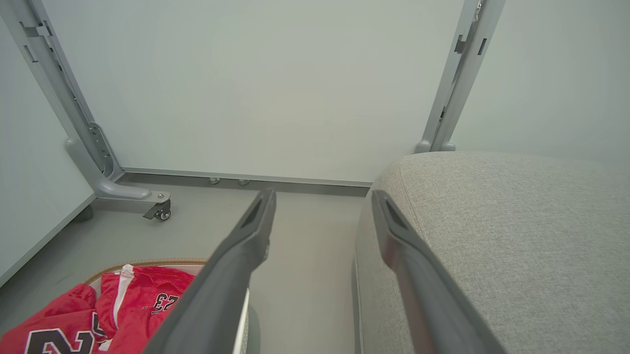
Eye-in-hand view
(1) Using depth, how far is the surface at [262, 39] from the clothing near [118, 309]? Measure in cm.
Solution: 60.1
(2) Using depth, how far is the surface at [561, 15] from the surface at [571, 117]? Measure in cm.
Solution: 27.4
(3) Using depth, how far is the surface at [430, 339] from the surface at [175, 132]? Measure in cm.
Solution: 80.0
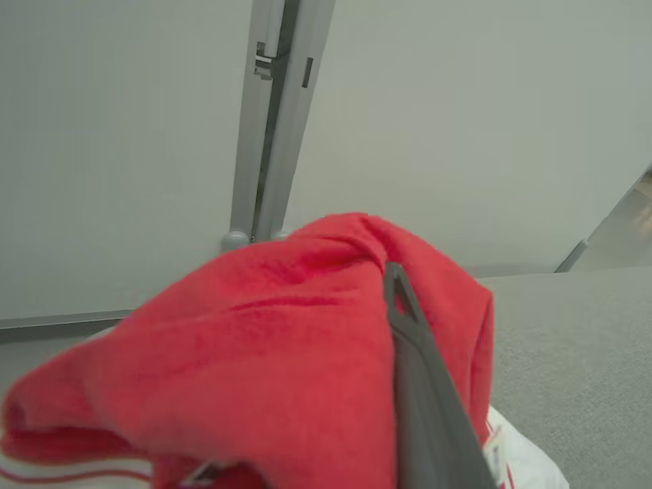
(4) Using depth, how far is the seat near [612, 352] from the surface at [117, 222]? Measure in cm.
Solution: 62.2
(5) Using depth, how far is the surface at [641, 248] from the surface at [604, 95]? Measure in cm.
Solution: 187.4
(6) Using depth, how far is the surface at [553, 376] from the surface at [545, 111]? Measure in cm.
Solution: 48.4
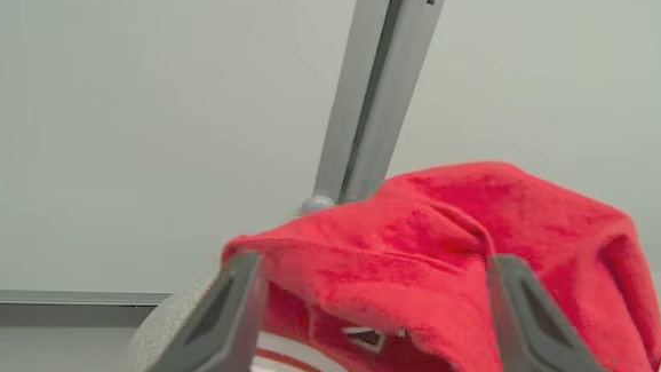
(7) Using depth, how far is the surface at [232, 118] from the surface at [604, 317]? Measure in cm.
Solution: 45.4
(8) Using depth, how far is the surface at [271, 113] from the surface at [349, 316]? Measure in cm.
Solution: 43.2
(9) Using depth, how far is the surface at [520, 359] from the surface at [270, 9]? Measure in cm.
Solution: 48.7
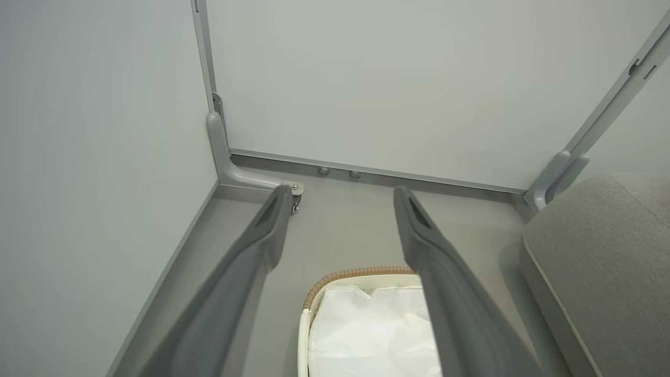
(10) Using depth, how far is the surface at [263, 135] from the basket near [361, 273]? Measure in cm.
Solution: 45.7
(11) Using depth, how far is the surface at [386, 239] from the surface at [357, 86]? Measure in cm.
Solution: 39.3
(12) Using depth, how far is the surface at [401, 304] from the surface at [551, 230]? Measure in cm.
Solution: 35.2
